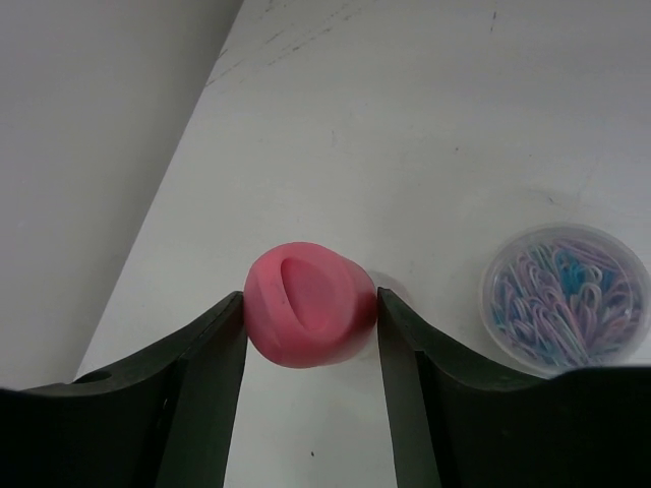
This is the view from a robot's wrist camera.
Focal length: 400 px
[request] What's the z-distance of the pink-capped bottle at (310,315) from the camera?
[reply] The camera is 13.5 cm from the pink-capped bottle at (310,315).
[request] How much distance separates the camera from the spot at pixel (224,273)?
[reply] Around 33.4 cm.
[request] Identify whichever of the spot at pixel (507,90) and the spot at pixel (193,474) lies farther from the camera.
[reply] Farther: the spot at pixel (507,90)
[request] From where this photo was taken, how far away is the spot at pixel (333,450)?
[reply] Its depth is about 23.8 cm.
